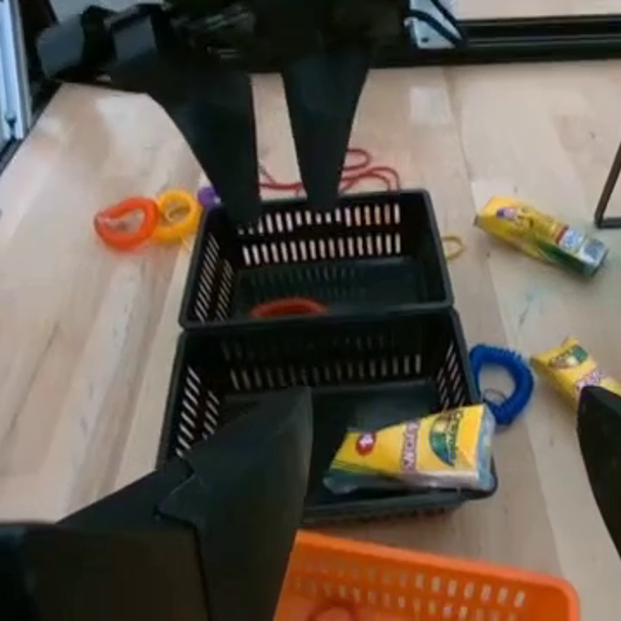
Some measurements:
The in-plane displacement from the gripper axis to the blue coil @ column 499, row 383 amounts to 0.06 m to the right and 0.11 m down.
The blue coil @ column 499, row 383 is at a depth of 0.35 m.
